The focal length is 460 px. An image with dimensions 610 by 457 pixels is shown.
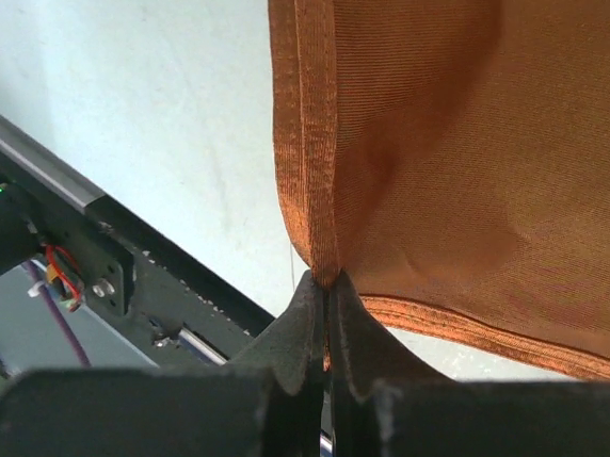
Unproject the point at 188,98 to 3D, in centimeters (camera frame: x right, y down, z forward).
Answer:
(-4.9, -5.5, 19.6)

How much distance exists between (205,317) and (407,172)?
0.607 feet

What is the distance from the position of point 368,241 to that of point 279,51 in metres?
0.072

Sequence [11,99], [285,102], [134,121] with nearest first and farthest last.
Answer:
[285,102] < [134,121] < [11,99]

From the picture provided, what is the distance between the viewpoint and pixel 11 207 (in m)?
0.310

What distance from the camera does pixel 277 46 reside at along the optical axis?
0.500 feet

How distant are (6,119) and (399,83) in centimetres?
27.2

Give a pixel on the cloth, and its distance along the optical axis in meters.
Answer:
(539, 131), 0.119 meters

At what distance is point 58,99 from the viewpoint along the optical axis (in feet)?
0.821

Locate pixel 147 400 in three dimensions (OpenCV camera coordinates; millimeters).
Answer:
(-11, 12, 33)

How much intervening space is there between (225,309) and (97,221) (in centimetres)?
10.0

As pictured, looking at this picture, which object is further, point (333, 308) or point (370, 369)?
point (333, 308)

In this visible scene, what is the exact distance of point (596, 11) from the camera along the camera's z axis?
0.327 feet

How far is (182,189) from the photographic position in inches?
9.13

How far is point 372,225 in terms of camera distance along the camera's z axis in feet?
0.529

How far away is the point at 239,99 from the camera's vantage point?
18.0 cm

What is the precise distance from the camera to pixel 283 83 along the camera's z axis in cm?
15.6

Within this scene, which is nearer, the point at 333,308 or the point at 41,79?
the point at 333,308
